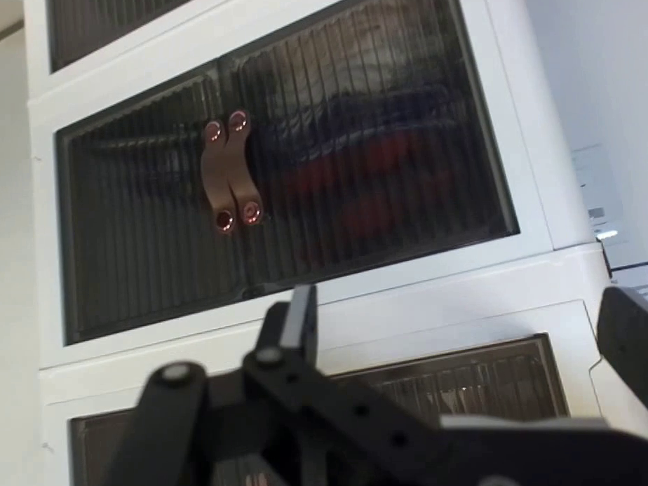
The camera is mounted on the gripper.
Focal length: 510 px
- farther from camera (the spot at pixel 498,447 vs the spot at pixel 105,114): spot at pixel 105,114
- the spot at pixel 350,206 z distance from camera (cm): 35
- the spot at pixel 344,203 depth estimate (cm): 35
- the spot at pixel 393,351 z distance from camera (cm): 33
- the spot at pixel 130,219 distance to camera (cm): 43
